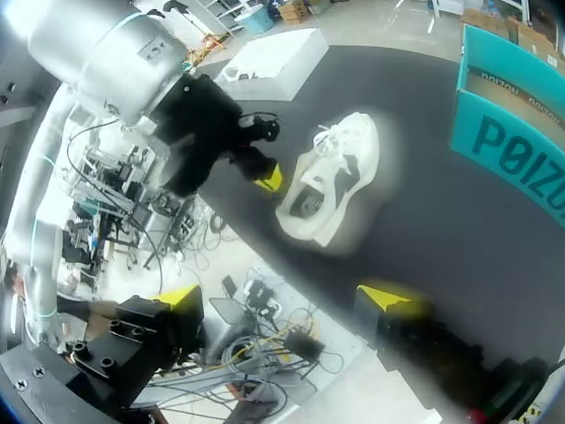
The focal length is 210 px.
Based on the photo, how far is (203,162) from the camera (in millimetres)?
183

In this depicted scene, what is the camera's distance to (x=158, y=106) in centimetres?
15.0

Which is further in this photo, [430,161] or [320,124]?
[320,124]

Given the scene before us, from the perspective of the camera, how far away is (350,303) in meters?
0.34

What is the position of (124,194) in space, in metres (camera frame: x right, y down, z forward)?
(-1.884, -0.211, 2.043)

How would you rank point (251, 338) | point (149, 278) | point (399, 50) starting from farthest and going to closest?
point (149, 278)
point (251, 338)
point (399, 50)

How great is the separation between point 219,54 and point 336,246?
4779mm

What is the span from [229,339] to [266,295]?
330 millimetres

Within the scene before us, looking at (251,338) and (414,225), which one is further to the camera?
(251,338)

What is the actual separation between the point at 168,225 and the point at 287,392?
179.6 centimetres

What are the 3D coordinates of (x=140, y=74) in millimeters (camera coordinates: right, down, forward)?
(-112, -109, 115)

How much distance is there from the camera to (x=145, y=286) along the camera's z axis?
209.4 cm

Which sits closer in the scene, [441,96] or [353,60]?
[441,96]

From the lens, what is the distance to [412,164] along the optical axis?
351mm

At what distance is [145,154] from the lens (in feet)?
10.38

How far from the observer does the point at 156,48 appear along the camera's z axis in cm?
11.3

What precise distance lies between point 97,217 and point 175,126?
223.2 cm

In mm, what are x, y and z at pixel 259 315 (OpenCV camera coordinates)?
(-131, 586, 1105)

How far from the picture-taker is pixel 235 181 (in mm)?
587

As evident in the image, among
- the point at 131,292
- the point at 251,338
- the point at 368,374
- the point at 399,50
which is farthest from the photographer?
the point at 131,292

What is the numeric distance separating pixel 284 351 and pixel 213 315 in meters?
0.43

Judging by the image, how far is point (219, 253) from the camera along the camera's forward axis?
5.205ft

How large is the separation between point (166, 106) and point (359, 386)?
1.30m
